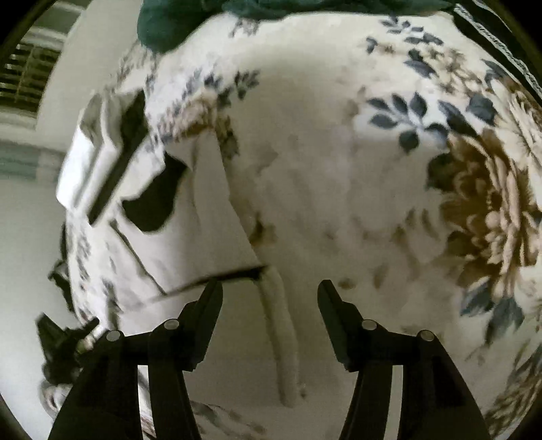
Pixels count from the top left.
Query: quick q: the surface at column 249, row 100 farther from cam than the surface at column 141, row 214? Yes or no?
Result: no
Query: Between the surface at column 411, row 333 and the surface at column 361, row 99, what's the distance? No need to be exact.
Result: around 9 in
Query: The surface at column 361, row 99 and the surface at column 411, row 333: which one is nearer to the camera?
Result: the surface at column 411, row 333
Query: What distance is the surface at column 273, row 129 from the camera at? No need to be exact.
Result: around 9 in
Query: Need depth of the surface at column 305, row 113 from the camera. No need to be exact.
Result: around 8 in
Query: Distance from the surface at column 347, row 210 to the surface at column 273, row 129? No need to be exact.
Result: around 5 in
